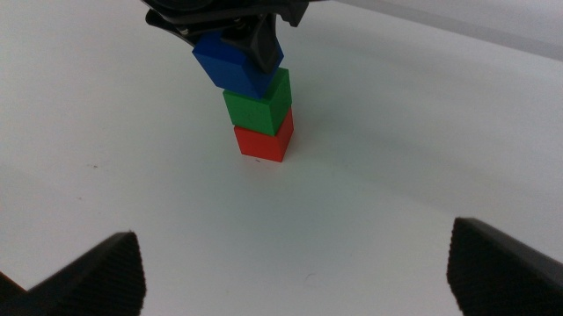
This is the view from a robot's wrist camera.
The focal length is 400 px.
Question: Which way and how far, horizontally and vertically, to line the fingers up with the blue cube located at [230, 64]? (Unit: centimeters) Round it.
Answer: 5 cm to the left / 3 cm up.

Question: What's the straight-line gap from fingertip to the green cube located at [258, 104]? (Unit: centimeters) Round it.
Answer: 28 cm.

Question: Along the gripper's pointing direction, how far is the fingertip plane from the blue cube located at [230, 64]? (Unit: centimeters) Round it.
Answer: 22 cm.

